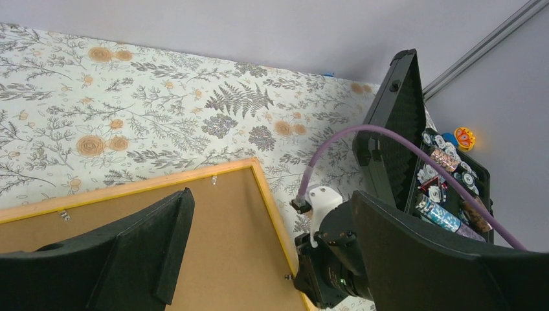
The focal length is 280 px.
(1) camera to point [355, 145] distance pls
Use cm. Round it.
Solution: 45 cm
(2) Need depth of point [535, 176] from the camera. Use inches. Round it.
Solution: 26 in
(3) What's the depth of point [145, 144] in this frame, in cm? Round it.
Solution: 48 cm
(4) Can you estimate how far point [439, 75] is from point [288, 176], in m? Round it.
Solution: 0.63 m
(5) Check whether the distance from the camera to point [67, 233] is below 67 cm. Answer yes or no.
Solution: yes
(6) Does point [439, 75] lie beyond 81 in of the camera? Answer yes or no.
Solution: no
